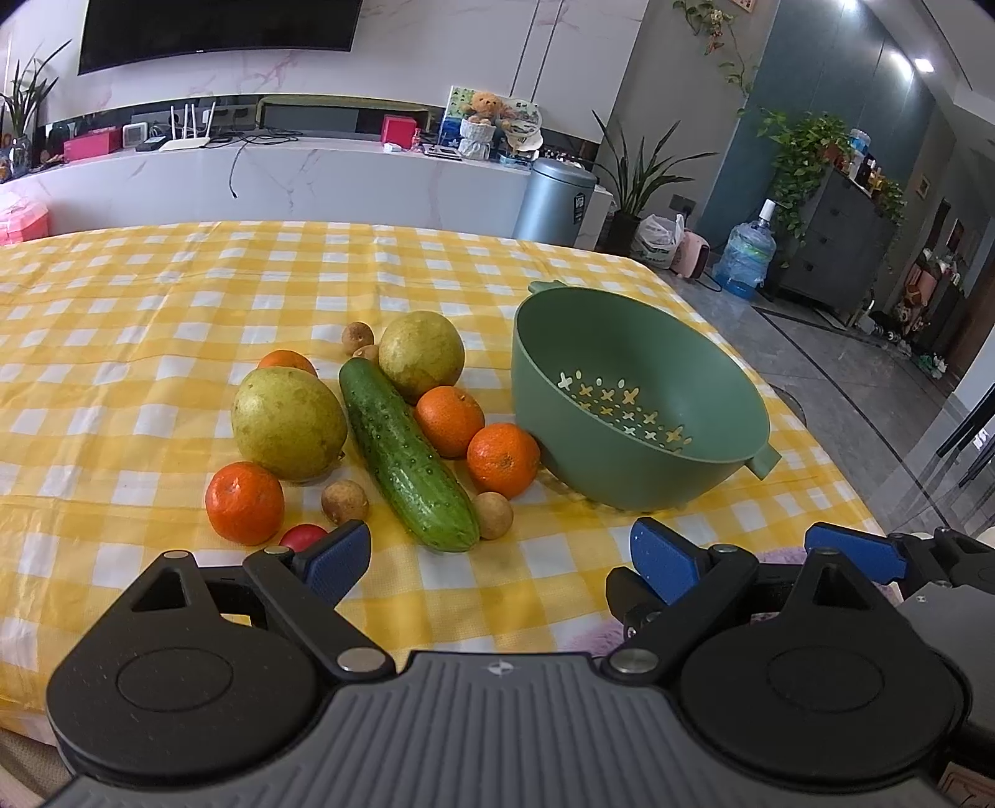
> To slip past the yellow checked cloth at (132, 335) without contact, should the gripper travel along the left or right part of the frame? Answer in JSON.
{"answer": "right"}
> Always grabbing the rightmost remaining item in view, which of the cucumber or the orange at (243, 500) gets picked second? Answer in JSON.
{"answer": "the orange"}
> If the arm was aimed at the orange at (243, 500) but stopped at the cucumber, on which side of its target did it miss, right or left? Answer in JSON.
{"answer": "right"}
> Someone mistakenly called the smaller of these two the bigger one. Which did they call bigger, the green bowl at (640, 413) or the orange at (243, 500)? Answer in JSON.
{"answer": "the orange"}
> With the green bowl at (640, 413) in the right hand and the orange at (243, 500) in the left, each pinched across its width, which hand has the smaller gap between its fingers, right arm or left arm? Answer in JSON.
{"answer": "left arm"}
